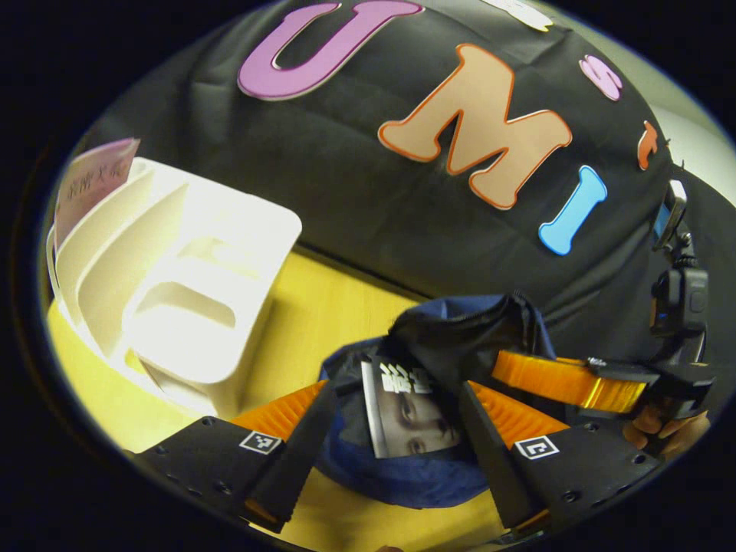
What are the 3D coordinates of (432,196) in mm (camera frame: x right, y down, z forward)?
(114, -167, 419)

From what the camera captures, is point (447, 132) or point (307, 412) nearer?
point (307, 412)

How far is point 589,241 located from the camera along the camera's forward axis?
47.6 centimetres

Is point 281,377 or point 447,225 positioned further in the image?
point 447,225

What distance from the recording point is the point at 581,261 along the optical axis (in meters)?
0.517

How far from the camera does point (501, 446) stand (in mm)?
62

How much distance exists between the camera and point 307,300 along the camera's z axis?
17.33 inches

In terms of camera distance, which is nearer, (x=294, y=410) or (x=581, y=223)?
(x=294, y=410)

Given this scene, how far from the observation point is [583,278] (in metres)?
0.533

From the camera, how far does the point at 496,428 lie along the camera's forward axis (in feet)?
0.253

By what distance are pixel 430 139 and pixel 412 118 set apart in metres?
0.051

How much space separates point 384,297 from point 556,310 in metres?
0.548

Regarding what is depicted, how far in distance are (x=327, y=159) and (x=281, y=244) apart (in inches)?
8.26

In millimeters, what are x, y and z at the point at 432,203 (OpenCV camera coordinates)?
(117, -155, 428)

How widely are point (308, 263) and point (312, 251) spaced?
0.029 m

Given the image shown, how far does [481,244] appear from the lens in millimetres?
490

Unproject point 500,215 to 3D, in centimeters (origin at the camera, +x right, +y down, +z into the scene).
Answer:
(27.0, -14.5, 44.2)

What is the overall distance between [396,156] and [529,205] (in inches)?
12.11

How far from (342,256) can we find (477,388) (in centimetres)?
43.1

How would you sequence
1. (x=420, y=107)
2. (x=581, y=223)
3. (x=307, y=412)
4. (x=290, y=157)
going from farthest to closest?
(x=581, y=223)
(x=290, y=157)
(x=420, y=107)
(x=307, y=412)

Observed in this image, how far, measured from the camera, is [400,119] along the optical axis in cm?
31.5

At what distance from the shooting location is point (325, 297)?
47.1cm

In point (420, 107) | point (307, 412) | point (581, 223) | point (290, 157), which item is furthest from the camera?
point (581, 223)
